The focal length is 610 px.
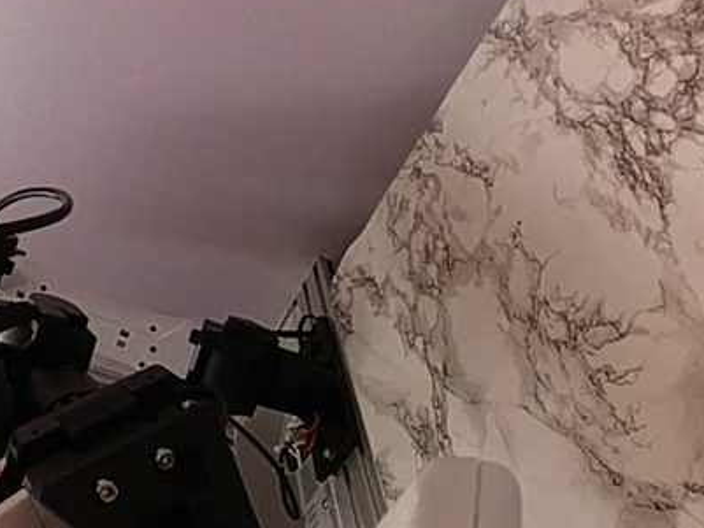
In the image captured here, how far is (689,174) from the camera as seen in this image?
0.301 meters

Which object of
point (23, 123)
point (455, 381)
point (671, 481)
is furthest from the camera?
point (23, 123)

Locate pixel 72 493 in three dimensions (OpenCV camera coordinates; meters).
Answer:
(-0.080, 0.063, 0.150)

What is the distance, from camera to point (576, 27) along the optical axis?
0.455 m

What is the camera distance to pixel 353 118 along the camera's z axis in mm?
692

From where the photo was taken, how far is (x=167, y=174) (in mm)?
696

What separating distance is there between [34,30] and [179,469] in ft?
1.970

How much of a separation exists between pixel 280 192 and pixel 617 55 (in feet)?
1.446

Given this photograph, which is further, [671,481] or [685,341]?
[685,341]

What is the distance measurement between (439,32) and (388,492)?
49.1cm

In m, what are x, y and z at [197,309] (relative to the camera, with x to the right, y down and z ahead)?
(-0.210, 0.060, 0.805)

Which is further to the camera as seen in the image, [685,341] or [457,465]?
[685,341]

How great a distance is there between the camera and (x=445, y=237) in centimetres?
52.1

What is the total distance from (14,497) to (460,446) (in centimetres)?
29.3

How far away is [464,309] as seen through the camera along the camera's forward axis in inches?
17.82

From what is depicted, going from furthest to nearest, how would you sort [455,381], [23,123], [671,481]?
[23,123] → [455,381] → [671,481]

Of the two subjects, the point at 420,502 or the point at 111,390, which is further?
the point at 111,390

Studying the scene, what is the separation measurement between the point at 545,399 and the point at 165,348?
33.5 cm

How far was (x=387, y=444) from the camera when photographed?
0.477 meters

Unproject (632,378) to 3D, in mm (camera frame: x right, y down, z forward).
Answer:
(147, 58, 289)

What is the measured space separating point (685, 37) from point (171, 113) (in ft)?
1.737

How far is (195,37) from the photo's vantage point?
61.9 cm

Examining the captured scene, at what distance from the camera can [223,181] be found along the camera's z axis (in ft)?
2.335
